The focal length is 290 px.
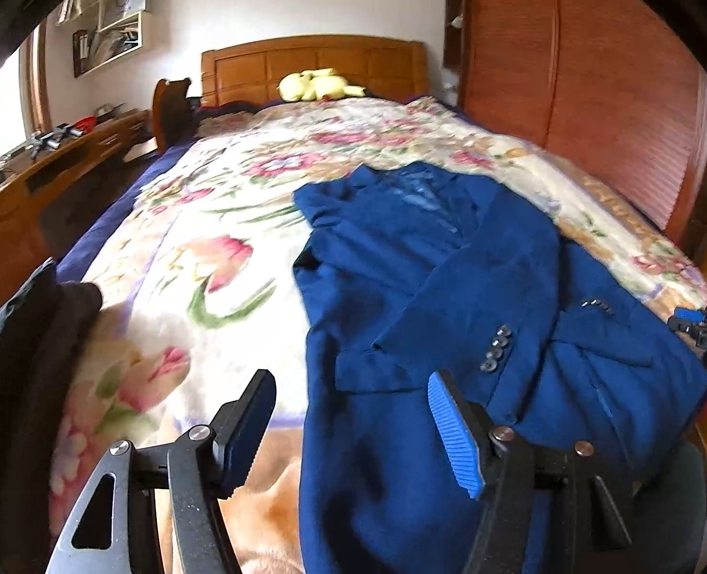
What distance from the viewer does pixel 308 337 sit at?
0.803 feet

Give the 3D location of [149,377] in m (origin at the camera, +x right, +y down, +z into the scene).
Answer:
(-0.188, 0.081, 0.213)

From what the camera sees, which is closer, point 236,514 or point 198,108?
point 236,514

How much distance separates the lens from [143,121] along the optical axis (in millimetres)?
1230

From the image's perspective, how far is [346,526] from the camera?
0.12 meters

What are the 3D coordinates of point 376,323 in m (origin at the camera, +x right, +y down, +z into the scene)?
(0.021, 0.032, 0.259)

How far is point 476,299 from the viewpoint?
27.3cm

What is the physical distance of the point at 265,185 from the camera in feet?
1.82

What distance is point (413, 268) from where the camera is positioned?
309 millimetres

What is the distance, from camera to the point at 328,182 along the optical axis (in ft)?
1.68

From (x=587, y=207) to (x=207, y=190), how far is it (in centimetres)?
87.8

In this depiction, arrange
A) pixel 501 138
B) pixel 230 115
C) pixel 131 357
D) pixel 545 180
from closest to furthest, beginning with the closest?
pixel 131 357, pixel 545 180, pixel 501 138, pixel 230 115

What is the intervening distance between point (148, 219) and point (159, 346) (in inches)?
14.51

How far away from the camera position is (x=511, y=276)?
293 millimetres

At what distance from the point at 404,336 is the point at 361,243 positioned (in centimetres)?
13.3

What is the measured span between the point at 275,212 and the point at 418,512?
0.44 metres

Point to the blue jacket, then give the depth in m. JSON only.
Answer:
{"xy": [455, 288], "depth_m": 0.283}

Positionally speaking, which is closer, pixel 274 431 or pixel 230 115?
pixel 274 431
